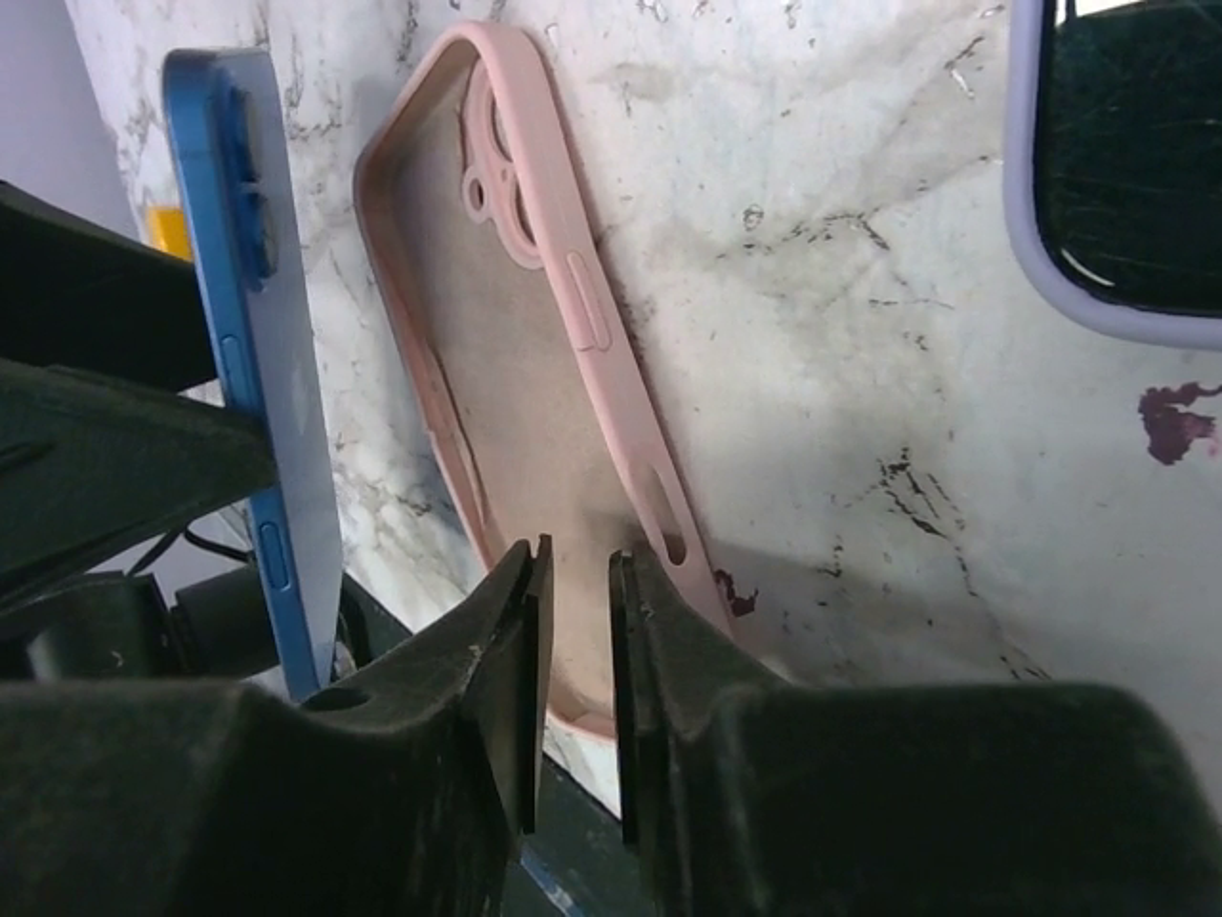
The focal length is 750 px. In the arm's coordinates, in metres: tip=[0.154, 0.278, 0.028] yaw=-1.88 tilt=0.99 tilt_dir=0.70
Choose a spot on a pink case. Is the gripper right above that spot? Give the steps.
Pink case: pixel (545, 430)
Spot straight below the gripper: (647, 538)
Offset right in the image ≈ -0.029 m
Offset up in the image ≈ 0.017 m
Image right, in the arm's axes = (cos(yaw), sin(yaw)) = (cos(-1.88), sin(-1.88)) = (-0.304, -0.953)
Image up, in the arm's axes = (-sin(yaw), cos(yaw)) = (0.953, -0.304)
Move = offset right × image right + offset up × image up = -0.029 × (-0.304, -0.953) + 0.017 × (0.953, -0.304) = (0.025, 0.022) m
Goal = tip + move = (0.154, 0.278) + (0.025, 0.022) = (0.179, 0.300) m
Distance to move = √(0.025² + 0.022²) = 0.033 m
Lined up (within 0.02 m)? 0.033 ≥ 0.02, so no
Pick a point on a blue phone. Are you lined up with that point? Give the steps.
Blue phone: pixel (222, 94)
Spot straight below the gripper: (647, 538)
Offset right in the image ≈ -0.043 m
Offset up in the image ≈ 0.086 m
Image right, in the arm's axes = (cos(yaw), sin(yaw)) = (cos(-1.88), sin(-1.88)) = (-0.304, -0.953)
Image up, in the arm's axes = (-sin(yaw), cos(yaw)) = (0.953, -0.304)
Move = offset right × image right + offset up × image up = -0.043 × (-0.304, -0.953) + 0.086 × (0.953, -0.304) = (0.095, 0.015) m
Goal = tip + move = (0.154, 0.278) + (0.095, 0.015) = (0.249, 0.293) m
Distance to move = √(0.095² + 0.015²) = 0.096 m
Lined up (within 0.02 m)? 0.096 ≥ 0.02, so no
